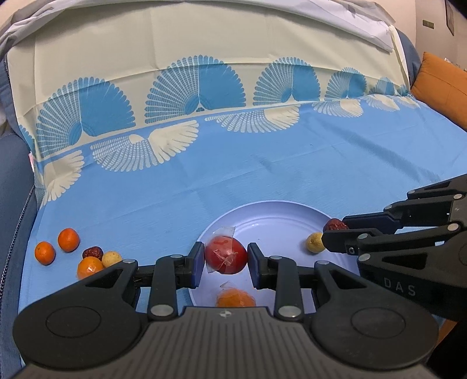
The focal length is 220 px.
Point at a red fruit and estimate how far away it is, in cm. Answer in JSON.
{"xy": [226, 255], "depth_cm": 14.6}
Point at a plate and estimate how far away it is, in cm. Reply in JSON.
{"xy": [279, 226], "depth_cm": 29.1}
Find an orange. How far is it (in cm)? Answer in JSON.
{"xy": [69, 238], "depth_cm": 26.5}
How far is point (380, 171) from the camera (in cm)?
37.2
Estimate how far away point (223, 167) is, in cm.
40.7
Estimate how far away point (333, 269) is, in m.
0.09
